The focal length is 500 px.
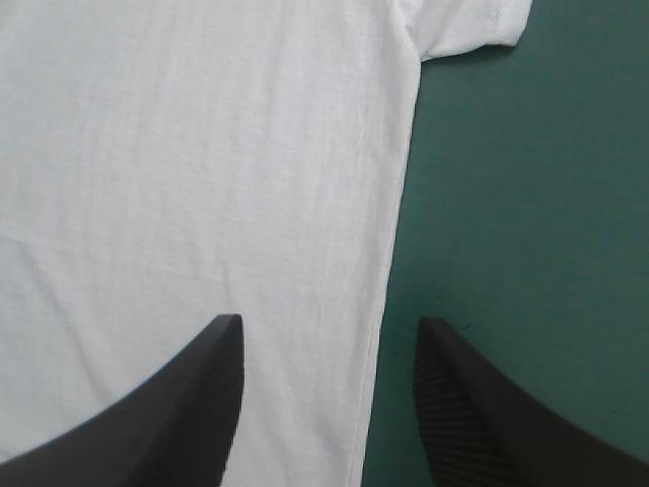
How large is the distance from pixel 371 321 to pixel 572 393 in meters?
0.117

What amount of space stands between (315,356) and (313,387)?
18 mm

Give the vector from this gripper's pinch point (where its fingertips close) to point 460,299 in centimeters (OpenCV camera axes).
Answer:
(8.0, 1.5, 17.7)

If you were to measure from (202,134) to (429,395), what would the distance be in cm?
27.6

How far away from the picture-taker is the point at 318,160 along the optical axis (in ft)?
1.070

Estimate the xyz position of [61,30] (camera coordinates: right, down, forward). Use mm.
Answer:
(-195, -140, 376)

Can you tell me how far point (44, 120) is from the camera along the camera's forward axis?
366mm

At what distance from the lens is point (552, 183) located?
0.300m

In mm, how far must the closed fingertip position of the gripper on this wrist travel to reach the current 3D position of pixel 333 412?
197

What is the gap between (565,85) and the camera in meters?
0.308

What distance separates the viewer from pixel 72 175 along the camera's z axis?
35.5 cm

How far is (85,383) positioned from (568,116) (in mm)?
348

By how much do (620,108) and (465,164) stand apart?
94 millimetres

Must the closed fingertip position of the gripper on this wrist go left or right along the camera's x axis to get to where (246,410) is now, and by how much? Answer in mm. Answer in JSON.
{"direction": "left", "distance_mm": 48}

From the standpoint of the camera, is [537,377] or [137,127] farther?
[137,127]

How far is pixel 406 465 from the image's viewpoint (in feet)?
0.951

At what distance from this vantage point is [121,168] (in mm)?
349

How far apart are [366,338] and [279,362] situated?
2.21 inches

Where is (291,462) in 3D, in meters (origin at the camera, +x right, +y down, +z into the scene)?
(-0.019, 0.144, 0.300)

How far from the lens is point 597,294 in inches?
11.29

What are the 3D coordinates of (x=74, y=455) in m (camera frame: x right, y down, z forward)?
(-0.032, 0.030, 0.065)

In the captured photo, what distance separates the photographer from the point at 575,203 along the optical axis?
0.296 m

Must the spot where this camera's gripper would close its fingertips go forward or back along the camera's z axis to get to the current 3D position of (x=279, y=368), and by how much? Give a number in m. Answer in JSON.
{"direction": "forward", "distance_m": 0.187}
